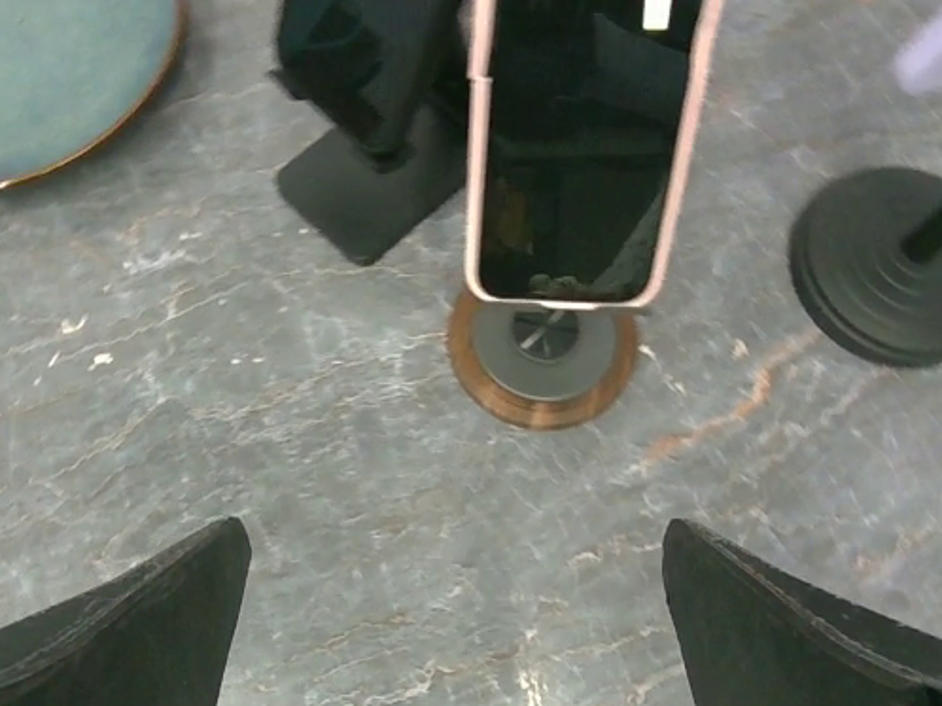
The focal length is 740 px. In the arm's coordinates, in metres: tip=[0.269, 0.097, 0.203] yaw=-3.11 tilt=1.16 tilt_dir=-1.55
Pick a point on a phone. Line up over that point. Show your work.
Phone: pixel (589, 67)
Going straight down, the gripper lands at: (448, 605)
Offset right in the image ~ 0.047 m
Offset up in the image ~ 0.163 m
Image right, in the arm's axes = (cos(yaw), sin(yaw)) = (cos(-3.11), sin(-3.11)) = (-1.000, -0.032)
Image up, in the arm's axes = (-sin(yaw), cos(yaw)) = (0.032, -1.000)
Move = offset right * image right + offset up * image up = 0.047 * (-1.000, -0.032) + 0.163 * (0.032, -1.000) = (-0.042, -0.165) m
New position = tip + move = (0.269, 0.097) + (-0.042, -0.165) = (0.227, -0.068) m
Length of the move = sqrt((-0.042)**2 + (-0.165)**2) = 0.170 m
Lined up already (within 0.02 m)? 0.170 >= 0.02, so no
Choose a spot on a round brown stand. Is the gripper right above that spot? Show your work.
Round brown stand: pixel (543, 370)
Going straight down, the gripper lands at: (448, 605)
Offset right in the image ~ 0.046 m
Offset up in the image ~ 0.109 m
Image right, in the arm's axes = (cos(yaw), sin(yaw)) = (cos(-3.11), sin(-3.11)) = (-1.000, -0.032)
Image up, in the arm's axes = (-sin(yaw), cos(yaw)) = (0.032, -1.000)
Move = offset right * image right + offset up * image up = 0.046 * (-1.000, -0.032) + 0.109 * (0.032, -1.000) = (-0.043, -0.110) m
New position = tip + move = (0.269, 0.097) + (-0.043, -0.110) = (0.226, -0.013) m
Length of the move = sqrt((-0.043)**2 + (-0.110)**2) = 0.118 m
Lined up (within 0.02 m)? 0.118 >= 0.02, so no
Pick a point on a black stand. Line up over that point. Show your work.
Black stand: pixel (901, 265)
Going straight down, the gripper lands at: (448, 605)
Offset right in the image ~ 0.227 m
Offset up in the image ~ 0.162 m
Image right, in the arm's axes = (cos(yaw), sin(yaw)) = (cos(-3.11), sin(-3.11)) = (-1.000, -0.032)
Image up, in the arm's axes = (-sin(yaw), cos(yaw)) = (0.032, -1.000)
Move = offset right * image right + offset up * image up = 0.227 * (-1.000, -0.032) + 0.162 * (0.032, -1.000) = (-0.222, -0.169) m
New position = tip + move = (0.269, 0.097) + (-0.222, -0.169) = (0.047, -0.072) m
Length of the move = sqrt((-0.222)**2 + (-0.169)**2) = 0.279 m
Lined up already (within 0.02 m)? 0.279 >= 0.02, so no
